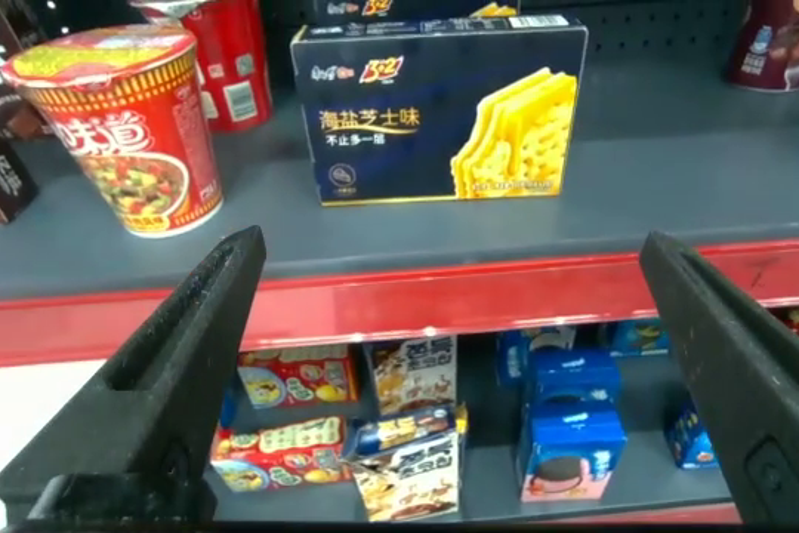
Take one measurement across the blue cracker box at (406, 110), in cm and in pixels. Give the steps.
Real span ≈ 15.9 cm
Endpoints: (302, 115), (576, 103)
Span in the image = sqrt((576 - 302)^2 + (115 - 103)^2) = 274 px
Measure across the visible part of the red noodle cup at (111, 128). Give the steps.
Real span ≈ 11.7 cm
Endpoints: (95, 30), (128, 230)
Span in the image = sqrt((128 - 95)^2 + (230 - 30)^2) = 203 px
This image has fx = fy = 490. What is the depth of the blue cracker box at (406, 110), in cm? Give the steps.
Depth = focal length * real span / span in the image = 490 * 15.9 / 274 = 28.4 cm
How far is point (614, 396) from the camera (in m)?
0.552
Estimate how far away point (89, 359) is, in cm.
29.0
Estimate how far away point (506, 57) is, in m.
0.265
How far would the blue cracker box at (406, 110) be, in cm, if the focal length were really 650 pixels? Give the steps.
Depth = focal length * real span / span in the image = 650 * 15.9 / 274 = 37.7 cm
